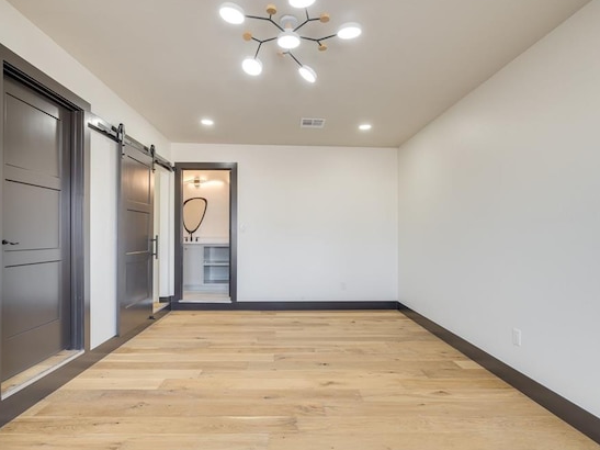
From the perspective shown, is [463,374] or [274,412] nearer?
[274,412]

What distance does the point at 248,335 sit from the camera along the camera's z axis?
357cm

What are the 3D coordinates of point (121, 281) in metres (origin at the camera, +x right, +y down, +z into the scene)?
(-1.83, 0.58, 3.03)

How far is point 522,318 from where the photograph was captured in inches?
94.6

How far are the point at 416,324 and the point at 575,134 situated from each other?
285 cm

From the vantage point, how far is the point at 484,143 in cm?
287

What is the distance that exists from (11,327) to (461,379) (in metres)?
3.35

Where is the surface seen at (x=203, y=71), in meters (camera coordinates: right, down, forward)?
(-0.83, -1.31, 2.59)

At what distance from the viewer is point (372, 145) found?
15.9ft

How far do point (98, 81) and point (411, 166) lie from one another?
12.8 ft

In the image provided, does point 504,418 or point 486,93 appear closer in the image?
point 504,418

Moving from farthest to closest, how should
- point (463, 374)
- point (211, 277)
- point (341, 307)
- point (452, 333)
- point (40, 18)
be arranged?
point (211, 277) > point (341, 307) > point (452, 333) > point (463, 374) > point (40, 18)

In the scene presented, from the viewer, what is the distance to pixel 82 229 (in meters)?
2.48

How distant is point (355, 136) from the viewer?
4402 millimetres

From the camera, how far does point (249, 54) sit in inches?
92.3

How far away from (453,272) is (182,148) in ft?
13.4

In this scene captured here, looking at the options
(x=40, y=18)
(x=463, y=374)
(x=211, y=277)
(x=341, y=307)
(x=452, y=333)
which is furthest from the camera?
(x=211, y=277)

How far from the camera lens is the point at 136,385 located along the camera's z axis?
230cm

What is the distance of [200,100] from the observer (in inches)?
124

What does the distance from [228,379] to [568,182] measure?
110 inches

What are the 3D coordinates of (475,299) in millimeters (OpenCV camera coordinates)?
(1649, 700, 2969)

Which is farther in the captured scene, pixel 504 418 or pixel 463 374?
pixel 463 374

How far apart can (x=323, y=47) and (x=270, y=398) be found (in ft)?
8.15
